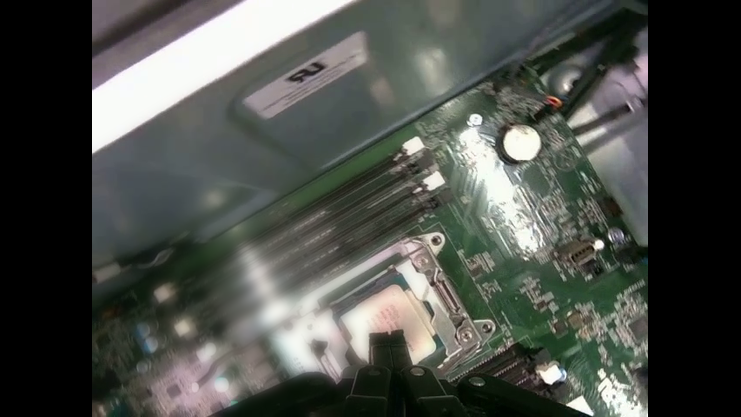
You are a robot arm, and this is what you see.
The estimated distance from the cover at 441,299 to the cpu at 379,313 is 34 mm.
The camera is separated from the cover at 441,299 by 184 mm.
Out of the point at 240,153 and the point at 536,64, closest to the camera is the point at 240,153.
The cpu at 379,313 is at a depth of 182 mm.
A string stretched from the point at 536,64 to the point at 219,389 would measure 258 mm.
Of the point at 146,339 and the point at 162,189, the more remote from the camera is the point at 146,339.
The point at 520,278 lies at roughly 190 mm from the camera.
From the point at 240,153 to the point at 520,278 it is 160 mm.
